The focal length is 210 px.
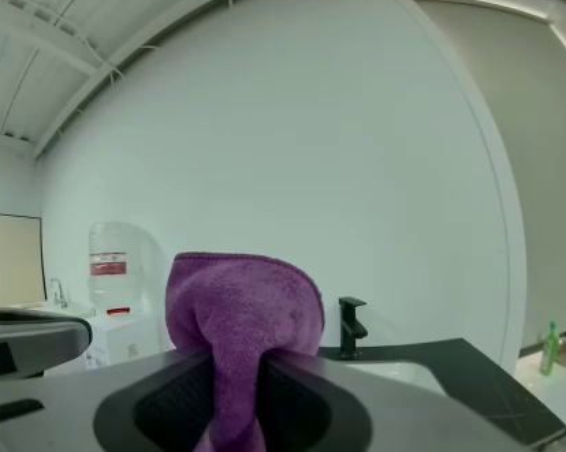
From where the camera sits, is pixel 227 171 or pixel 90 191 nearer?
pixel 227 171

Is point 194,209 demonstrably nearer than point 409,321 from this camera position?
No

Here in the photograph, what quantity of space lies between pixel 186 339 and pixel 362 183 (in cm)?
75.6

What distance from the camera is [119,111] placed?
115.4 centimetres

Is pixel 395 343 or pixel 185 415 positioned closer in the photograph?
pixel 185 415

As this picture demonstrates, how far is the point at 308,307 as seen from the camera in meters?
0.104

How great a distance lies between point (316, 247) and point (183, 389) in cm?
70.3

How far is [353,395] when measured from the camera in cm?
5.6

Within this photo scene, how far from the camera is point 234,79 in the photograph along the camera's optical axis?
0.917 metres

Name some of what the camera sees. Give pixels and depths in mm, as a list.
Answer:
- cloth (244,303): 93 mm
- tap (352,324): 582 mm

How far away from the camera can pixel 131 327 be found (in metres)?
0.692

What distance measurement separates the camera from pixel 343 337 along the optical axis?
631 mm

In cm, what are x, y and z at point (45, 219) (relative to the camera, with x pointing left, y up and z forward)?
(266.0, 14.9, 140.1)

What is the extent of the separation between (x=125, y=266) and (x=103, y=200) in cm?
70.2

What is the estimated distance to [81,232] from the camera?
1131 millimetres

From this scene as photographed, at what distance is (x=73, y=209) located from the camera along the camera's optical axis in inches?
47.34

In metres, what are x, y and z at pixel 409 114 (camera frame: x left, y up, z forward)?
(-0.500, 0.427, 0.725)

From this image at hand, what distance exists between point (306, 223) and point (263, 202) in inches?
7.40
